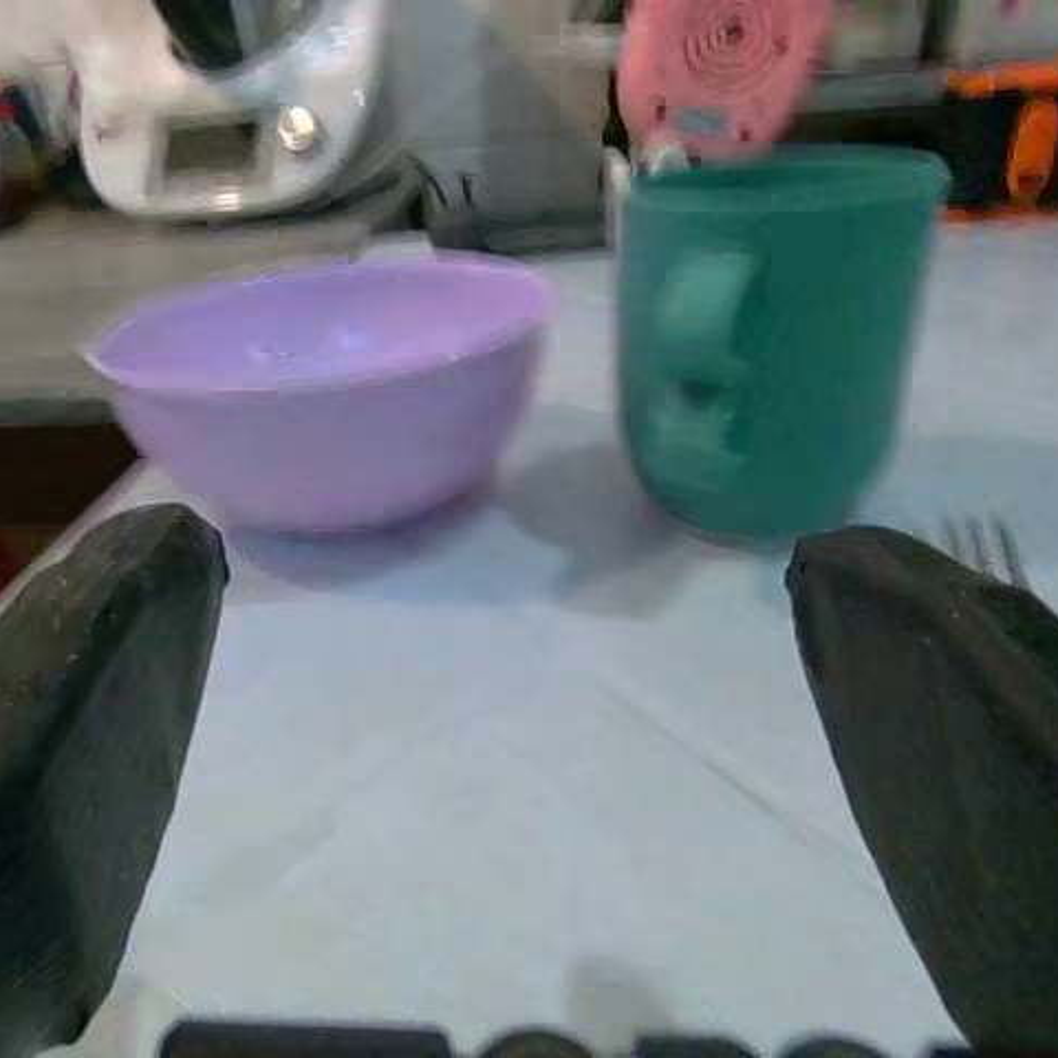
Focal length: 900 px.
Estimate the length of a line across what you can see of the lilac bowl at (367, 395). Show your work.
Real span ≈ 11.7 cm
Edge pixels: (119, 420), (531, 379)
Span in the image = sqrt((531 - 119)^2 + (420 - 379)^2) = 414 px
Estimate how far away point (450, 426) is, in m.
0.230
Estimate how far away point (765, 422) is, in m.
0.223
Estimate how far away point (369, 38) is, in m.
0.762
